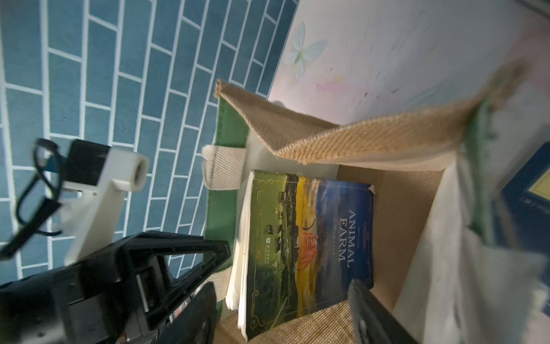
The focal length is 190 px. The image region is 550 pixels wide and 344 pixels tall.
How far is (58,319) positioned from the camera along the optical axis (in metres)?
0.122

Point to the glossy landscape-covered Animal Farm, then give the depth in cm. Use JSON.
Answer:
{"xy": [312, 238], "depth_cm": 21.1}

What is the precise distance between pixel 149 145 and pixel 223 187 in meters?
0.340

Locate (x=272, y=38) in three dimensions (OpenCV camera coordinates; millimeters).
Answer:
(-7, -312, 469)

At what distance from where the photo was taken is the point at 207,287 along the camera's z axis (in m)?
0.088

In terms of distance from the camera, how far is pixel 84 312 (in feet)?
0.416

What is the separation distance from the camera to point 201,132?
47.5 centimetres

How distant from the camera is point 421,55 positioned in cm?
26.6

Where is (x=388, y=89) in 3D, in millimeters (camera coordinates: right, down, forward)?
(171, -124, 295)

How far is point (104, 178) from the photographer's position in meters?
0.169

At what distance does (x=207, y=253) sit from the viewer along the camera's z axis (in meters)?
0.181

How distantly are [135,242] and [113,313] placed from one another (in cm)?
4.5

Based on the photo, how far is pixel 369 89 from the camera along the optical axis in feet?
1.030

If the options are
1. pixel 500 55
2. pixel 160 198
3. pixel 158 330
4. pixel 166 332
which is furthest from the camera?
pixel 160 198

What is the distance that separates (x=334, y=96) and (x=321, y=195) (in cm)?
21.9

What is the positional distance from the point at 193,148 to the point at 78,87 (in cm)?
21.7

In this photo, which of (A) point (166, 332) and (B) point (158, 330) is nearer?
(A) point (166, 332)

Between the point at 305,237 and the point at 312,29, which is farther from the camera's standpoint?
the point at 312,29
